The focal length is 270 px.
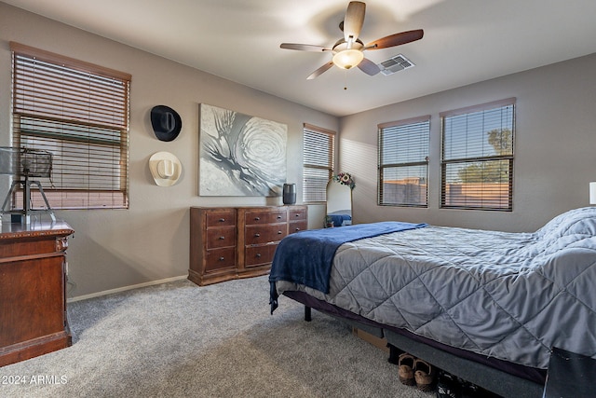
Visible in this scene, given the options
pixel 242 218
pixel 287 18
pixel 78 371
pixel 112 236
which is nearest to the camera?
pixel 78 371

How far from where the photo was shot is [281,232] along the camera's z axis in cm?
407

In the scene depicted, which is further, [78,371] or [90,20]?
[90,20]

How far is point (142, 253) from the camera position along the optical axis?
3199mm

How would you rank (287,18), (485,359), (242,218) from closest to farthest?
(485,359) < (287,18) < (242,218)

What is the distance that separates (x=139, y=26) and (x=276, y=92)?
2.05 meters

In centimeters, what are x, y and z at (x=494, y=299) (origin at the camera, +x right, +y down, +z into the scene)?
(89, 46, 124)

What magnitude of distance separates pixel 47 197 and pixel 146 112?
4.29 feet

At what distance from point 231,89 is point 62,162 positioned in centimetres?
221

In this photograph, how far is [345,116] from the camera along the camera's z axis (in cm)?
551

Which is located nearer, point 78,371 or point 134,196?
point 78,371

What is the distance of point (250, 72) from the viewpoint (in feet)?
11.9

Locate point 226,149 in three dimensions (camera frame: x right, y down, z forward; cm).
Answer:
(-101, -70, 388)

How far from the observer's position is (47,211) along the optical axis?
7.66 ft

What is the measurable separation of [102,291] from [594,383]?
368 cm

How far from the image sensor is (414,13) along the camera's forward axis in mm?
2408

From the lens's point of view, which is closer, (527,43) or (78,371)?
(78,371)

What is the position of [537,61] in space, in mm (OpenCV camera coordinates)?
(2817, -1619, 3213)

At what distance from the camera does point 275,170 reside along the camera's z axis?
14.7 feet

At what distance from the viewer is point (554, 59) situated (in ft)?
10.4

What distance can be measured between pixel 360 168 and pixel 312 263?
357 centimetres

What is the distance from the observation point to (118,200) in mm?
3057

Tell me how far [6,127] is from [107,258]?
1.48 metres
